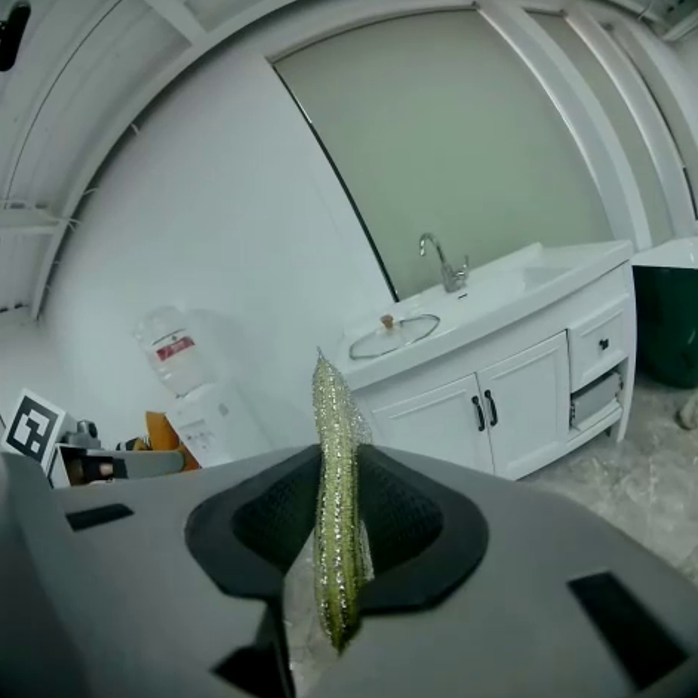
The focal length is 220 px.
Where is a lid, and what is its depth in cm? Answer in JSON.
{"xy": [393, 341], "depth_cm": 68.1}
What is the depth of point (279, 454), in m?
0.093
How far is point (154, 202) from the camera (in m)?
1.013
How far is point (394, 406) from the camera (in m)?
0.561
